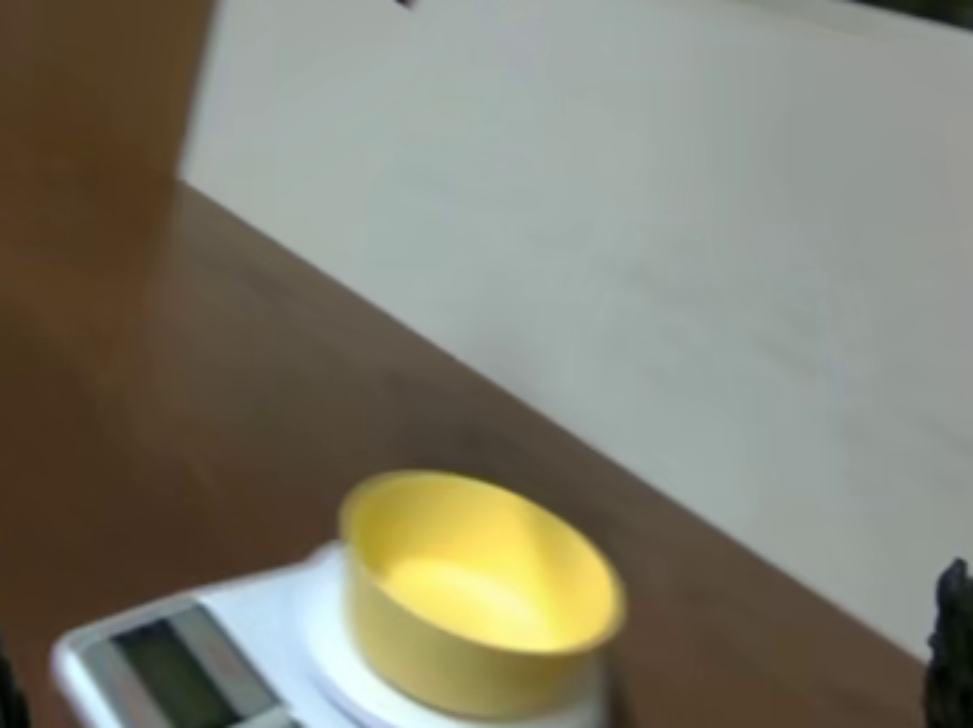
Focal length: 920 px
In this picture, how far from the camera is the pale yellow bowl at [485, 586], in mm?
Close to 420 mm.
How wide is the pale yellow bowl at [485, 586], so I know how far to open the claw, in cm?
I'd say 10.6 cm.
